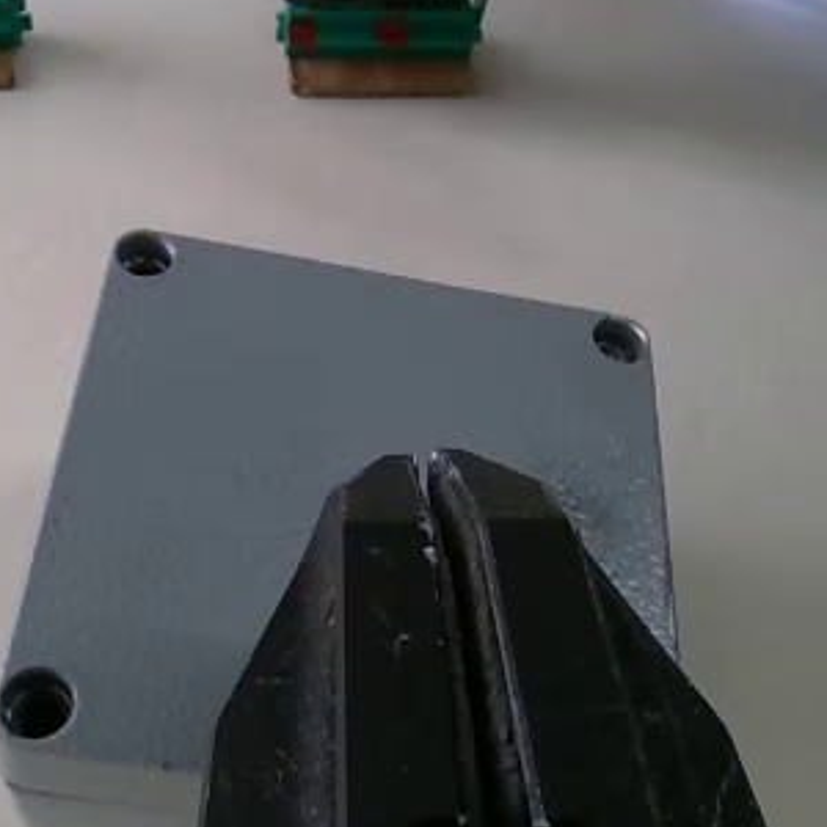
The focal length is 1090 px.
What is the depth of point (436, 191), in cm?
24.1
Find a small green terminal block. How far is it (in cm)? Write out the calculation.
Location: (359, 50)
Edges: (291, 60), (480, 38)
Size in the image = sqrt((480 - 291)^2 + (60 - 38)^2) = 190 px
True size: about 4.4 cm
Depth = focal length * true size / size in the image = 1090 * 4.4 / 190 = 25.2 cm
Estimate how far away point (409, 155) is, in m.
0.25
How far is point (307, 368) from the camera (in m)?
0.14
